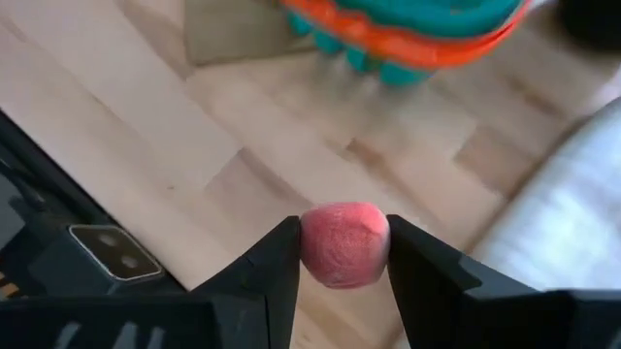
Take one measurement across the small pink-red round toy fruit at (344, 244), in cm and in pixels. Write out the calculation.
True size ≈ 2.8 cm
Opposite edges: (344, 203), (344, 289)
Size in the image = 289 − 203 = 86 px
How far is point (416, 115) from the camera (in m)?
0.232
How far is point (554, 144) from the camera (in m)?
0.226
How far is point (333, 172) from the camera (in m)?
0.221
